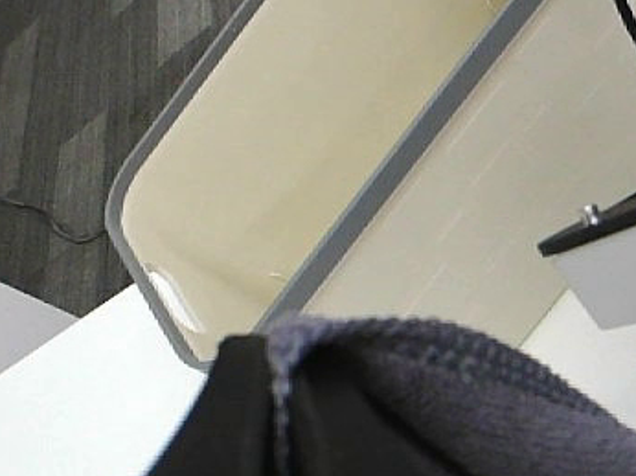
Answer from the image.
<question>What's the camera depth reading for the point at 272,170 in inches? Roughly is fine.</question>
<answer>approx. 30 inches</answer>
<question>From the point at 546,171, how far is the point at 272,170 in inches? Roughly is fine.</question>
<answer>approx. 10 inches</answer>
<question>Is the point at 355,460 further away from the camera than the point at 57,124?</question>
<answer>no</answer>
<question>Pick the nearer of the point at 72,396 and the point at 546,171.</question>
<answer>the point at 546,171</answer>
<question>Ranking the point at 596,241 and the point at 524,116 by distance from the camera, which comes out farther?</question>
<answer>the point at 524,116</answer>
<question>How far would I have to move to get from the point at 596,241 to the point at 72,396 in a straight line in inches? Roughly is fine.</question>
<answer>approx. 31 inches</answer>
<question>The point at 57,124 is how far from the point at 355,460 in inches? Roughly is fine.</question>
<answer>approx. 133 inches</answer>
